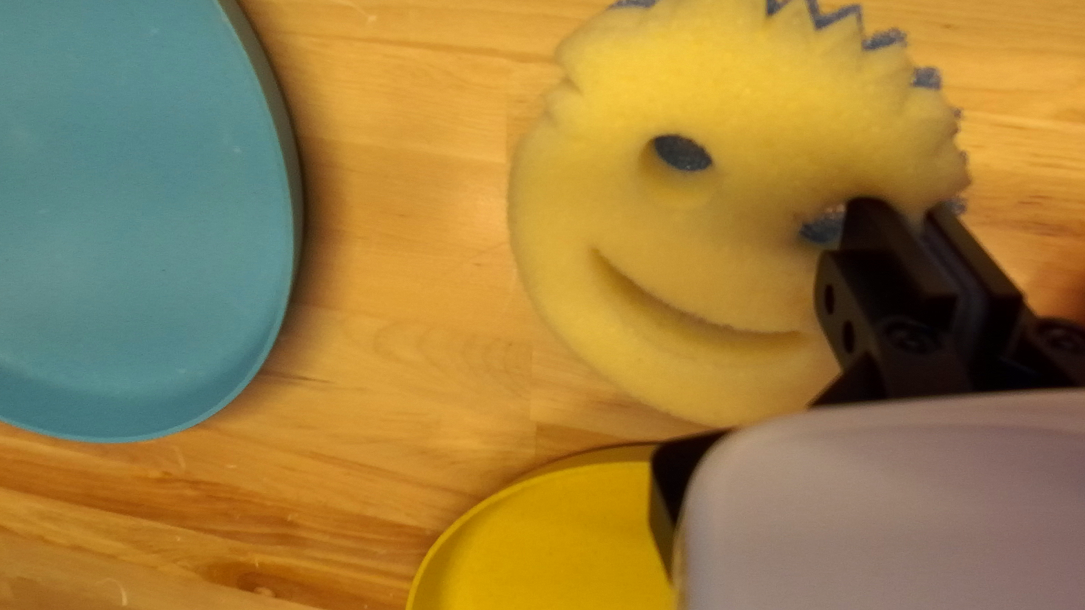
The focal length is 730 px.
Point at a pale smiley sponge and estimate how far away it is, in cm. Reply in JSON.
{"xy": [738, 114], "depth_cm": 14.2}
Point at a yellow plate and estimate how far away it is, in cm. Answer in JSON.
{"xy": [550, 549], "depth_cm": 31.2}
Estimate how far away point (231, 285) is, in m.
0.292
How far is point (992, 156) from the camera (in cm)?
21.9
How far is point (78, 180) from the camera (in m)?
0.288
